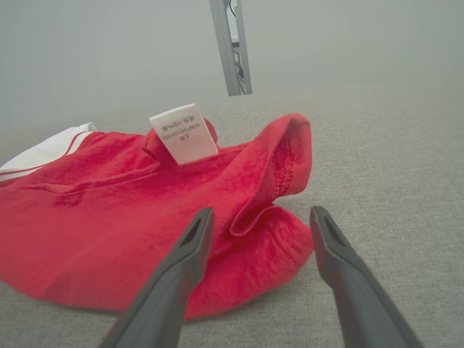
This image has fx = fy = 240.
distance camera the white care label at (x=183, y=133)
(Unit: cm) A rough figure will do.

Around 12 cm.

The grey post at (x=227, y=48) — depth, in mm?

Around 617 mm.

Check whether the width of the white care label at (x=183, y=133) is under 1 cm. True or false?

false

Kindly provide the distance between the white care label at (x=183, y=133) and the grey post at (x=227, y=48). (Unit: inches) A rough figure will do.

~24 in

